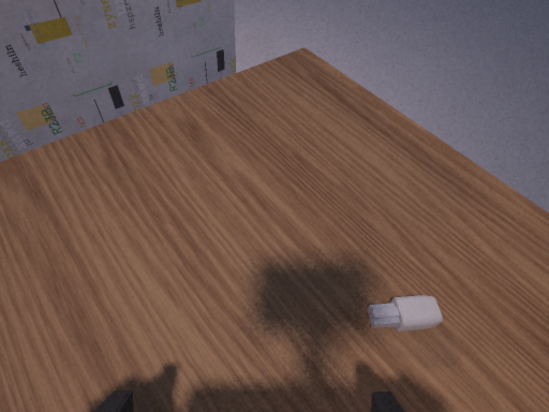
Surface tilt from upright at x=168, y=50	0°
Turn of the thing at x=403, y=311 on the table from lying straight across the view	6°
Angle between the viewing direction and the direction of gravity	37°
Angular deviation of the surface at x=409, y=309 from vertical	90°
